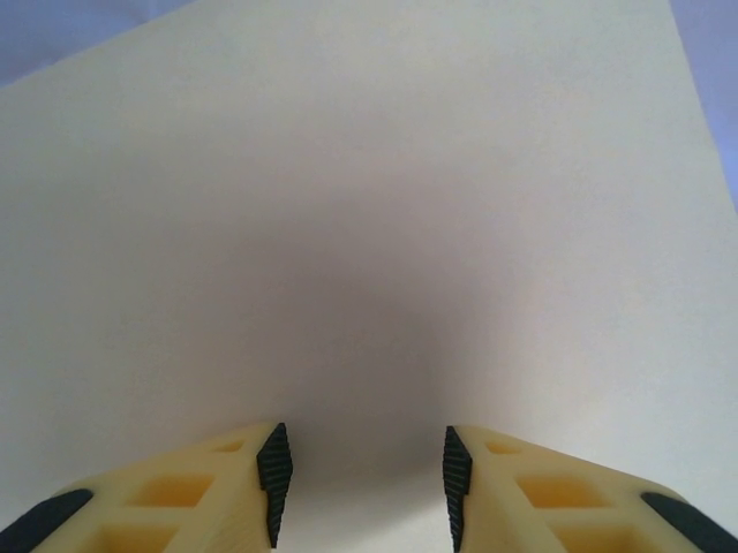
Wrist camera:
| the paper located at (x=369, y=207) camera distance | 0.089 m |
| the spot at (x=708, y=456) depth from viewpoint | 0.107 m |
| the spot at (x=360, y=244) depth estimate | 0.090 m |
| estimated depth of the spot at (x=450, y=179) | 0.090 m |
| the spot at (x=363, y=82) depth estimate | 0.086 m |
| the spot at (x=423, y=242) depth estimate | 0.091 m |
